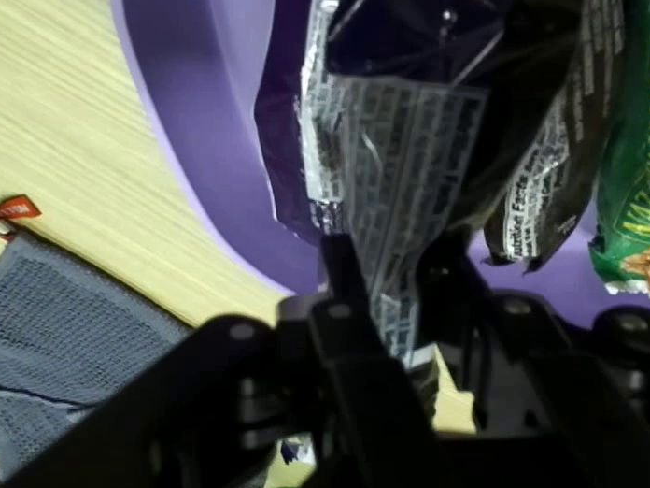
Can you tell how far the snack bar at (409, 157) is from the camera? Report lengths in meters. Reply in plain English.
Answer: The distance from the camera to the snack bar at (409, 157) is 0.13 m.
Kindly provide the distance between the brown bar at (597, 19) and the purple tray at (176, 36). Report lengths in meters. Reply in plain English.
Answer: The brown bar at (597, 19) and the purple tray at (176, 36) are 0.11 m apart.
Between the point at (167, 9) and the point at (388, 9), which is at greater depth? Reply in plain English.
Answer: Measured from the camera, the farther of the point at (167, 9) and the point at (388, 9) is the point at (167, 9).
